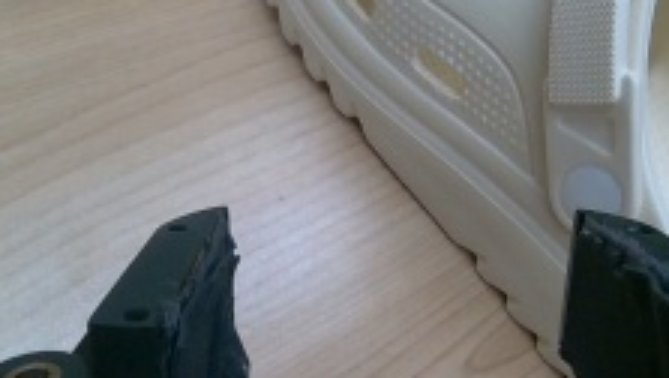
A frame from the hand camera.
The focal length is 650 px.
how much farther the point at [148, 73] is than the point at [190, 232] (inches) = 4.4
range the point at [262, 136] to the point at [202, 55] (inches) = 1.4
the point at [391, 58] distance from lens (inches) = 7.7
the point at [262, 136] rearward offset from the point at [19, 259] (inches) = 1.5
depth at the point at [430, 22] (inches) = 7.2
